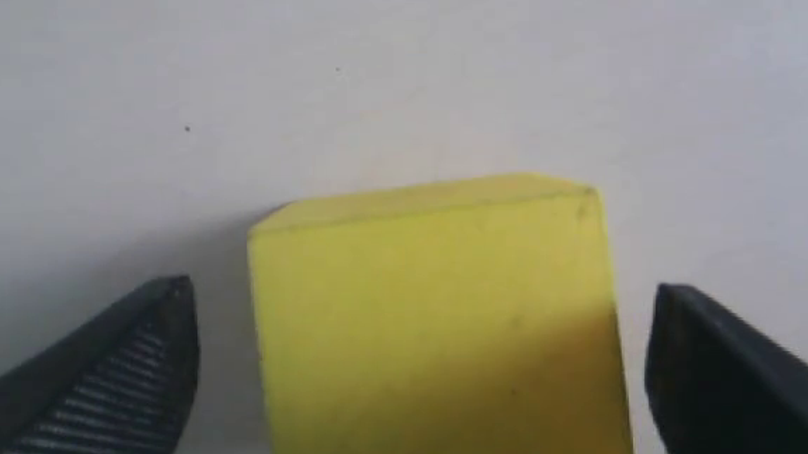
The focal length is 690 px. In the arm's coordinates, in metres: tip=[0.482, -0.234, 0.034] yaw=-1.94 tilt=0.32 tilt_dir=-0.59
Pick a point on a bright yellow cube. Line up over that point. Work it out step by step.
Bright yellow cube: pixel (442, 354)
Going straight down, the gripper lands at: (434, 331)
Offset right in the image ≈ 0.000 m
Offset up in the image ≈ -0.001 m
Image right, in the arm's axes = (cos(yaw), sin(yaw)) = (cos(-1.94), sin(-1.94)) = (-0.361, -0.933)
Image up, in the arm's axes = (-sin(yaw), cos(yaw)) = (0.933, -0.361)
Move = offset right × image right + offset up × image up = 0.000 × (-0.361, -0.933) + (-0.001) × (0.933, -0.361) = (-0.001, 0.000) m
Target = tip + move = (0.482, -0.234) + (-0.001, 0.000) = (0.481, -0.234) m
Length of the move = √((-0.001)² + 0.000²) = 0.001 m
Lined up to begin with (within 0.02 m)? 0.001 < 0.02, so yes
